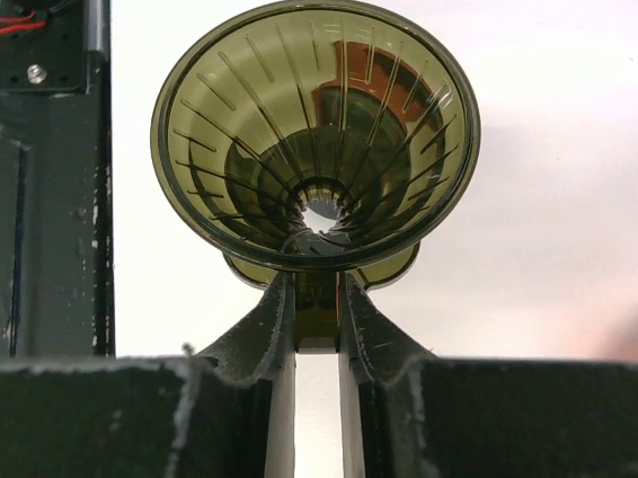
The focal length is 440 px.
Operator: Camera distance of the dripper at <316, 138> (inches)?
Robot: Its depth is about 7.6 inches.
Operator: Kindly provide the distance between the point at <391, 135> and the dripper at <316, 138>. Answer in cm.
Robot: 3.4 centimeters or so.
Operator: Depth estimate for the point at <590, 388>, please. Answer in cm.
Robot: 3.2 centimeters, roughly.
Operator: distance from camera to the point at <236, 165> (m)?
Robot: It's about 0.178 meters away.
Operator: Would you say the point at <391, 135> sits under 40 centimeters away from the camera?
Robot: yep
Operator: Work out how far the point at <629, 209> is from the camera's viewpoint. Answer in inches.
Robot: 16.3 inches, roughly.
